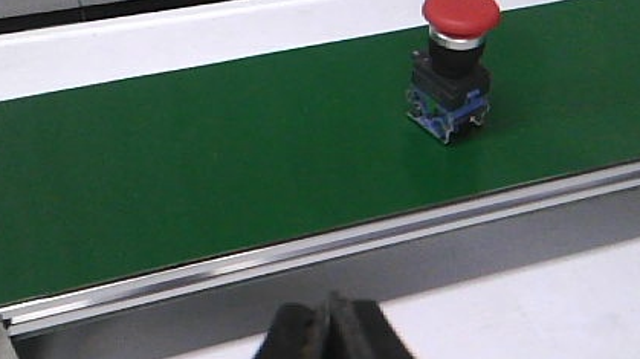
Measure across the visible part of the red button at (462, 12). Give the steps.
Physical size ≈ 3.6 cm
Edges: (423, 12), (500, 12)
Size in pixels = 500 - 423 = 77 px
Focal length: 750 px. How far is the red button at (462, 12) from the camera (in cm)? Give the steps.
Depth = focal length * physical size / size in pixels = 750 * 3.6 / 77 = 35.1 cm
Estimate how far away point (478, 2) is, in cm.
36.0
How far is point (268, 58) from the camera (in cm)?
45.9
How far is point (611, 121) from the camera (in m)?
0.42
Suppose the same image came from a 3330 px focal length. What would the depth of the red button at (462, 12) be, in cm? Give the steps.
Depth = focal length * physical size / size in pixels = 3330 * 3.6 / 77 = 155.7 cm
